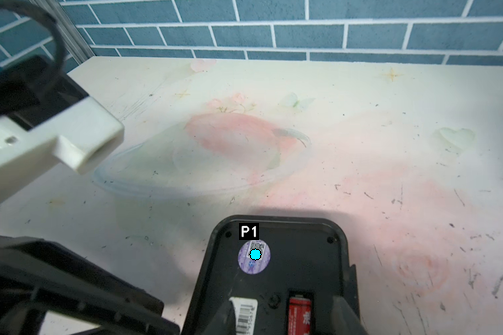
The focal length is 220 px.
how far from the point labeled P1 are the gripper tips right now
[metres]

approx. 0.065 metres

